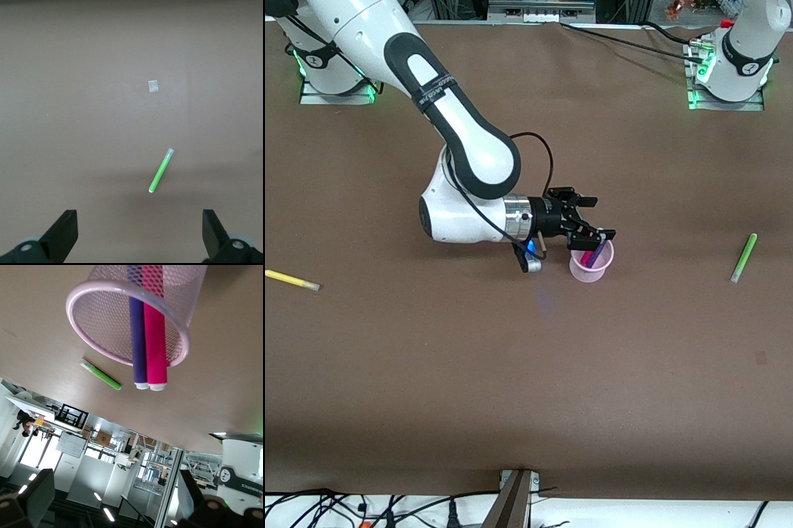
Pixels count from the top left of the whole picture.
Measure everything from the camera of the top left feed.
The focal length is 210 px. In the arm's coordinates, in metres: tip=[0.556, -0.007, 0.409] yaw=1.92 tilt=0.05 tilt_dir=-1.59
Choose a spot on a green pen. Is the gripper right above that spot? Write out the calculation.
Green pen: at (160, 171)
Going straight down, the gripper lands at: (156, 145)
Gap right in the image ~ 0.011 m
Gap up in the image ~ -0.070 m
Image right, in the arm's axes = (cos(yaw), sin(yaw)) = (cos(1.92), sin(1.92)) = (-0.342, 0.940)
Image up, in the arm's axes = (-sin(yaw), cos(yaw)) = (-0.940, -0.342)
Move = gap right * image right + gap up * image up = 0.011 * (-0.342, 0.940) + (-0.070) * (-0.940, -0.342) = (0.062, 0.034) m
Target = tip + move = (0.556, -0.007) + (0.062, 0.034) = (0.618, 0.027) m
Length of the move = sqrt(0.062**2 + 0.034**2) = 0.071 m
Lined up (within 0.02 m)? 0.071 >= 0.02, so no
